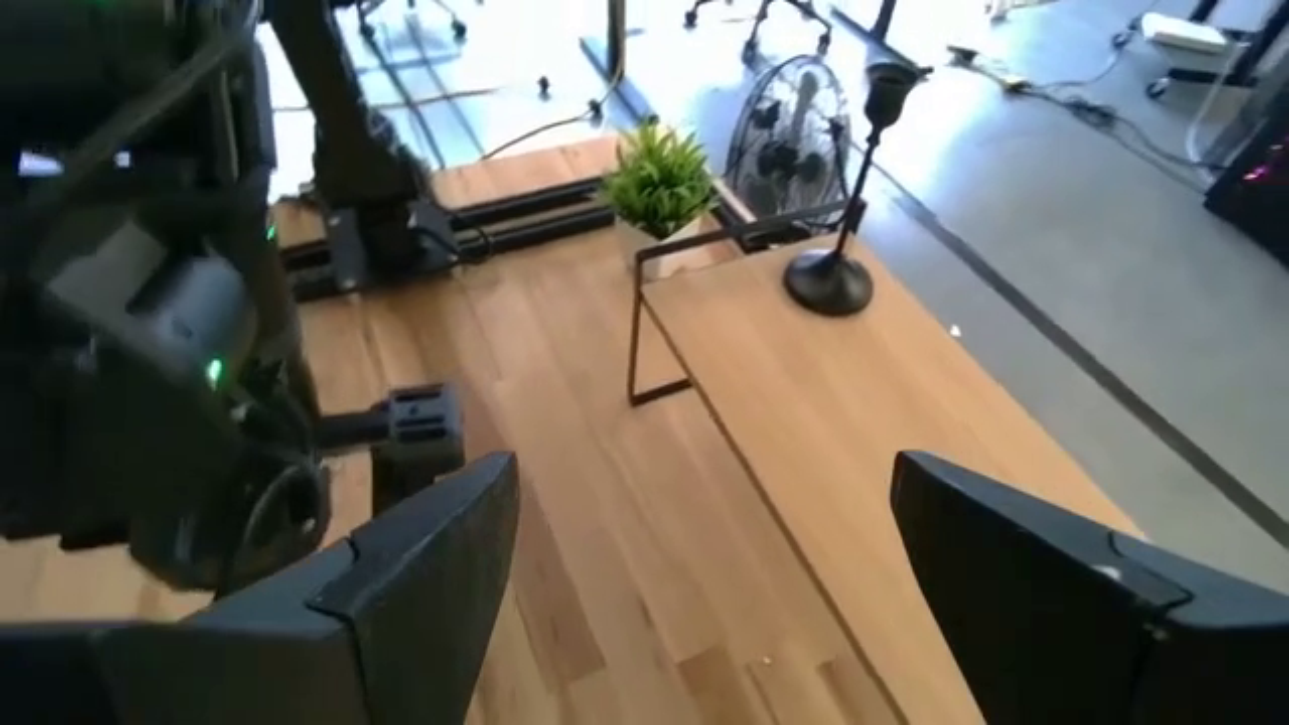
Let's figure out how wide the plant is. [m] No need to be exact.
~0.11 m

